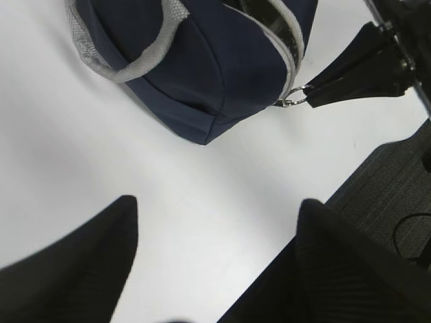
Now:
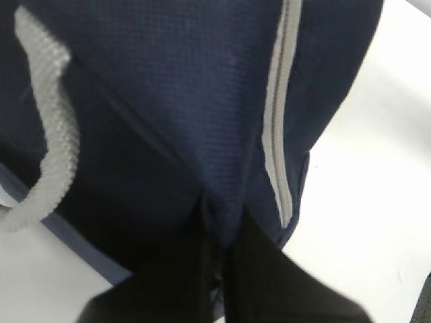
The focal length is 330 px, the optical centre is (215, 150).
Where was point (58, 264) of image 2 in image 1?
[142, 109]
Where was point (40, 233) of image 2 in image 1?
[131, 90]
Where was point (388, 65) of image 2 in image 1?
out of view
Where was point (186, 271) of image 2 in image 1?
on the gripper
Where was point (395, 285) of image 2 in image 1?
[350, 149]
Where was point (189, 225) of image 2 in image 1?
on the gripper
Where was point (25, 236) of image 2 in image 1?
[123, 91]
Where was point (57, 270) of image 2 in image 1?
[141, 112]
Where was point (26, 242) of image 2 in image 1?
[124, 94]
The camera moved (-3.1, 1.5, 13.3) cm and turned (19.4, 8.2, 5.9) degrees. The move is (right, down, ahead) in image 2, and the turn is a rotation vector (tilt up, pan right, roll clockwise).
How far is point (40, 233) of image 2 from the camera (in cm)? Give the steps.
In image 1: (131, 90)
Lens distortion: small
With the camera's turn undone = (131, 90) rotated by (-19.4, -8.2, -5.9) degrees = (78, 215)
Disparity in x = 78 - 40 = 38 px
Pixels from centre = 78 - 215 = -137 px
Depth = (focal length * move right - pixels from centre * move ahead) / disparity = (330 * (-3.1) - (-137) * 13.3) / 38 = (-1023 - (-1822.1)) / 38 = 799.1 / 38 = 21.0 cm
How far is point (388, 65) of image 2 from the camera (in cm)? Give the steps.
In image 1: out of view, so can't triangulate
Depth by eye: about 39.9 cm
